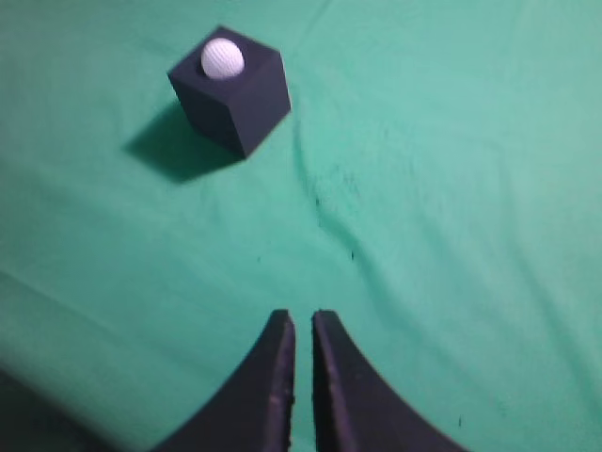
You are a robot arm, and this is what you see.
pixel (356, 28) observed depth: 57.9 cm.
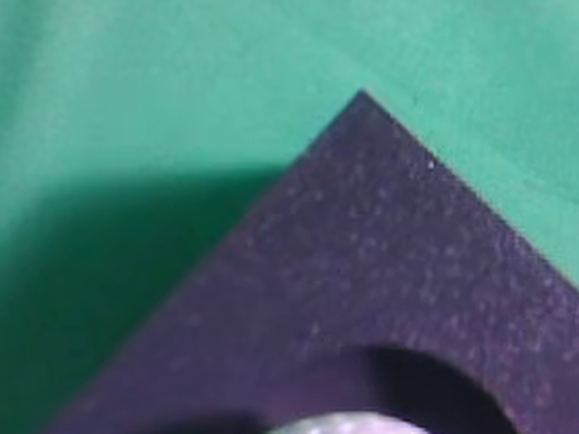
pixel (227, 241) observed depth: 15.2 cm.
